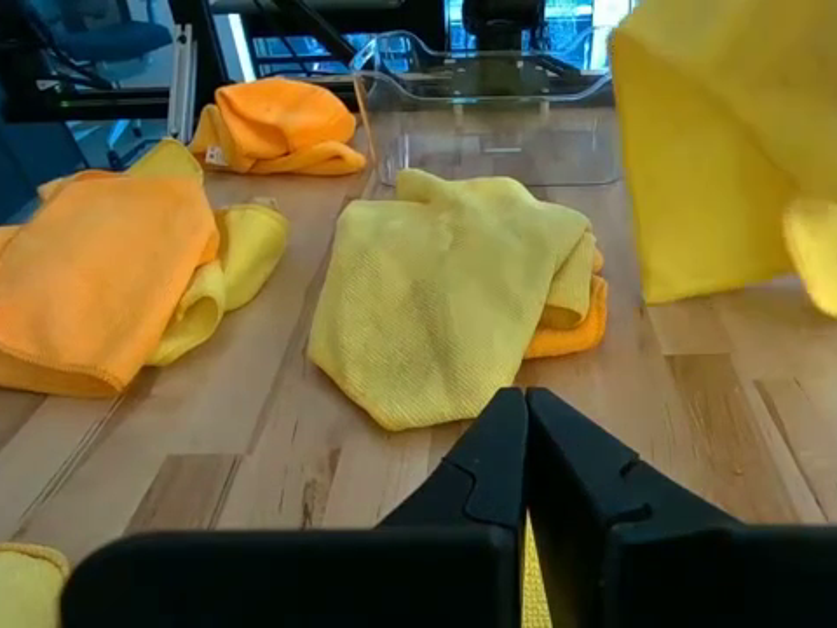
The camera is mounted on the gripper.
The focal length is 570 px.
- In gripper-forward terms, how far away is the yellow towel at pixel (750, 206) from the tips? Round it.
- 10 inches
- By how much, and which way, is the yellow towel at pixel (750, 206) off to the side of the gripper? Round it.
- 6 inches right
- tcp to the orange towel at pixel (44, 297) along the approach axis, how far
Round it.
- 8 inches
